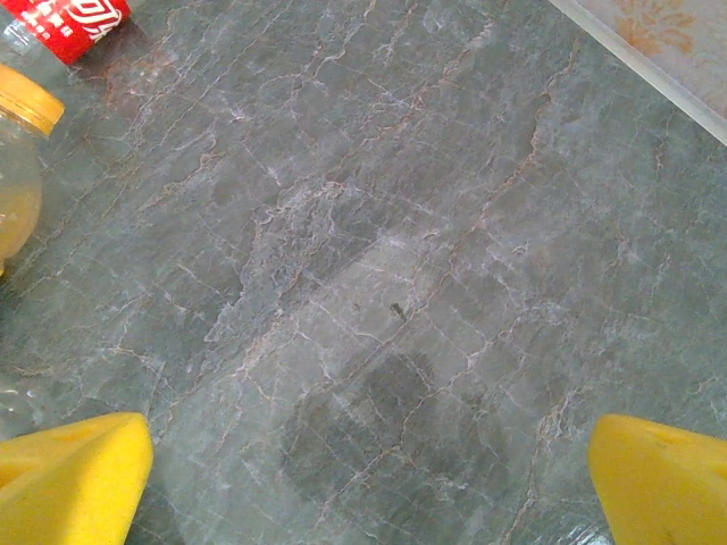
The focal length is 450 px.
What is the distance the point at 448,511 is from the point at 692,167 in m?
0.19

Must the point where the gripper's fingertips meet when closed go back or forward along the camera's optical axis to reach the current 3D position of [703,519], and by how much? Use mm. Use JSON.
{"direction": "back", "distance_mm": 29}

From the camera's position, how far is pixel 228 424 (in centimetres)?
19.2

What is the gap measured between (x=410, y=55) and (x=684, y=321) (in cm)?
18.3

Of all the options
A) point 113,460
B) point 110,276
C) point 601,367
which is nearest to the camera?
point 113,460

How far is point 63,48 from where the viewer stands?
0.720 ft

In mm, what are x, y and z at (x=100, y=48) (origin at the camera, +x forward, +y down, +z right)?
(249, -125, -152)

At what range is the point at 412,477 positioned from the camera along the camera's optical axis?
0.18 m

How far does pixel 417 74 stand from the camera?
0.755 ft

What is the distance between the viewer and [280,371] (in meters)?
0.20

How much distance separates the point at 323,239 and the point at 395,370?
7.0cm

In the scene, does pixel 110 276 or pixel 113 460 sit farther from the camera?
pixel 110 276

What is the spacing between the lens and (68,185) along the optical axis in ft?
0.75

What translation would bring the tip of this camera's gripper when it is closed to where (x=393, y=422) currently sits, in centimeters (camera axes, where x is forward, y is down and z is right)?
(9.4, 3.0, 1.0)

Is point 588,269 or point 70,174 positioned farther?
point 70,174

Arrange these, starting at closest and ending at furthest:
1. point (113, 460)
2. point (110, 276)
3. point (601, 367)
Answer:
point (113, 460), point (601, 367), point (110, 276)

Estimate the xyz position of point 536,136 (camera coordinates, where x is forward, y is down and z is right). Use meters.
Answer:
(0.216, -0.065, 0.083)

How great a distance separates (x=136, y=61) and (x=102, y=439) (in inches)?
9.29

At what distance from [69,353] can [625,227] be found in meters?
0.26

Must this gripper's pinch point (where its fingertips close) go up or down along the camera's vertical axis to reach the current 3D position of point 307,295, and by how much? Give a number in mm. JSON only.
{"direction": "up", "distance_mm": 23}

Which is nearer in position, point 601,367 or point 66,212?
point 601,367

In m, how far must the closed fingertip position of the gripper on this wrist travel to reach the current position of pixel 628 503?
0.05

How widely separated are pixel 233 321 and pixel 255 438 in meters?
0.05

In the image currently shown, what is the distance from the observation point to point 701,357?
0.609 feet

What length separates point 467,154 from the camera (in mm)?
216

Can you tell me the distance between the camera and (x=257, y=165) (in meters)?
0.22

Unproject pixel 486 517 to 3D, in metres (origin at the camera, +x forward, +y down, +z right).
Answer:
(0.176, 0.099, 0.047)
